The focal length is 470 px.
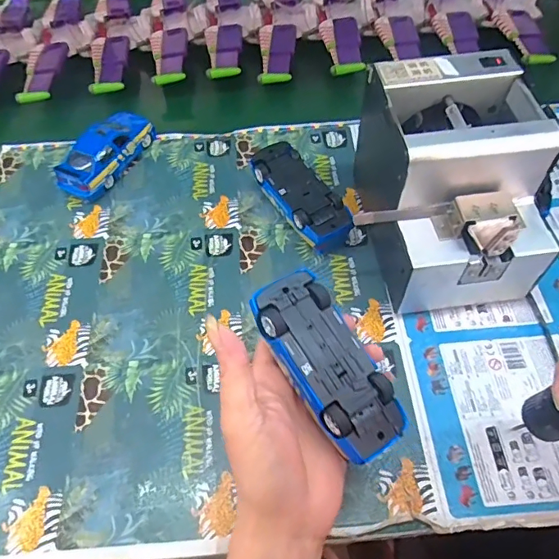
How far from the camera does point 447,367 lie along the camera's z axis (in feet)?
1.355

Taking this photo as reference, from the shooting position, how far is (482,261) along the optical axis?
38.7cm

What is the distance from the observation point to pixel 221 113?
0.674 meters

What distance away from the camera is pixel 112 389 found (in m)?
0.410

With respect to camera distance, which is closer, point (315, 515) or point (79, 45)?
point (315, 515)

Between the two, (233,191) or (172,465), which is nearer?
(172,465)

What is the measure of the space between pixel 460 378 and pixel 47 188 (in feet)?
1.571

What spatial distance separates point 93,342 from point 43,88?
0.383 metres

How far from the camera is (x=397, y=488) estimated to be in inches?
14.23

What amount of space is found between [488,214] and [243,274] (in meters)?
0.229

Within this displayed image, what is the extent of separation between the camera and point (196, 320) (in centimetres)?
44.4

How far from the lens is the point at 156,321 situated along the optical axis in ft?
1.463

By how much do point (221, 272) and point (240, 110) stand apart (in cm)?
30.7

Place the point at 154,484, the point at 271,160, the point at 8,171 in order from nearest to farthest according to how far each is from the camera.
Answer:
the point at 154,484
the point at 271,160
the point at 8,171

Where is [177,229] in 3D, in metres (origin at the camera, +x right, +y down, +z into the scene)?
(-0.109, -0.053, 0.506)

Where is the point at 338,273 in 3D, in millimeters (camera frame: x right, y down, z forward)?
(59, -6, 472)

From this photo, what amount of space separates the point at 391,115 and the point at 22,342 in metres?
0.383

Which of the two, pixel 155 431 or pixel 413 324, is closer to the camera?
pixel 155 431

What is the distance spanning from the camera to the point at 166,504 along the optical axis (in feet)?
1.181

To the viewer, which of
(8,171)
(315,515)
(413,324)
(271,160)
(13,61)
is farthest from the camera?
(13,61)

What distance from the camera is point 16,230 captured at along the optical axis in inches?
20.09

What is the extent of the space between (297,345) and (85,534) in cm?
21.7

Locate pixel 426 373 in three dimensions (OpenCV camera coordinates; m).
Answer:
(0.127, 0.081, 0.410)
